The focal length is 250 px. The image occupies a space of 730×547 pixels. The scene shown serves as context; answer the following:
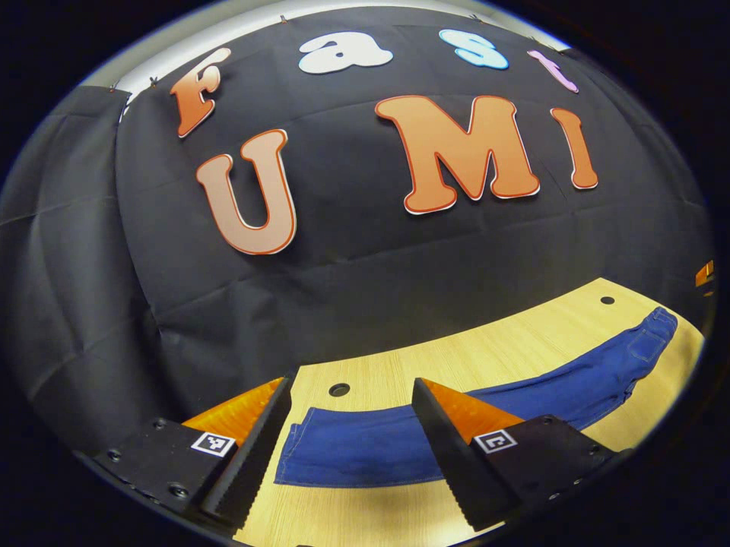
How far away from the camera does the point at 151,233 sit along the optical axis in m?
0.464

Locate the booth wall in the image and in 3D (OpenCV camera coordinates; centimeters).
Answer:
[334,303], at (-7.6, 8.7, 61.0)

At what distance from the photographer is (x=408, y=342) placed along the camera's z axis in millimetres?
677

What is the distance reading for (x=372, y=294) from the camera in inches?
23.62

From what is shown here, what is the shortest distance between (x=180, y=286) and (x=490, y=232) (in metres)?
0.820

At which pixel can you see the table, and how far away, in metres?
(471, 357), 0.554 metres

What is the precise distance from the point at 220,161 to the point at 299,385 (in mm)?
717

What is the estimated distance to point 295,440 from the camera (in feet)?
1.284

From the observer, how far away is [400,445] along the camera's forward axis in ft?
1.129

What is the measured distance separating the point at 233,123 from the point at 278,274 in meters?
0.467

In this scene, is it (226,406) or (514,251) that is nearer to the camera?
(226,406)

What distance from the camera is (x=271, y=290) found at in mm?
598

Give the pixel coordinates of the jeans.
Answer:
(547,391)

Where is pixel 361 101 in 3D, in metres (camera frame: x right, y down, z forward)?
(0.001, -0.425, 0.403)

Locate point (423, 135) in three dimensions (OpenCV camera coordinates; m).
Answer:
(0.127, -0.325, 0.420)

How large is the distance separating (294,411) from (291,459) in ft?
0.561

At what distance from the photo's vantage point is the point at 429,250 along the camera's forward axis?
54.9 cm

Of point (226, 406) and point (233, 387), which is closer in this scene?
point (226, 406)

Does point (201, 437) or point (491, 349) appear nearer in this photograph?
point (201, 437)

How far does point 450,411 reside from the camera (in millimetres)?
97
